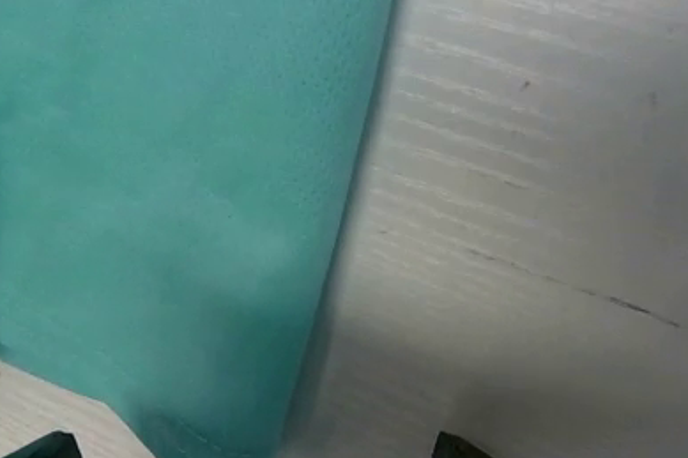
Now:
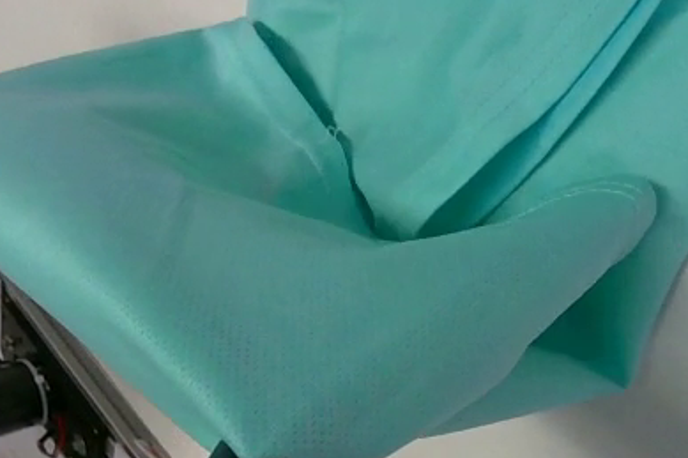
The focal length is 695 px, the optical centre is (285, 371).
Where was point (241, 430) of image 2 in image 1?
moved
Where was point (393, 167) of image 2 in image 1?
out of view
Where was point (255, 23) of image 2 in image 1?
out of view
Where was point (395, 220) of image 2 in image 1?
out of view
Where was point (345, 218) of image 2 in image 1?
out of view
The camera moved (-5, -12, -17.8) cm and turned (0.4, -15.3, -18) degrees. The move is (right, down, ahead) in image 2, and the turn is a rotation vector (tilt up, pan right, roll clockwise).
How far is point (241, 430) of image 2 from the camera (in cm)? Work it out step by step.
In image 1: it moved, so can't triangulate
Estimated depth ~ 13.5 cm
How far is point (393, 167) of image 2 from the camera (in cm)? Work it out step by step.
In image 1: out of view, so can't triangulate
Estimated depth ~ 27.8 cm
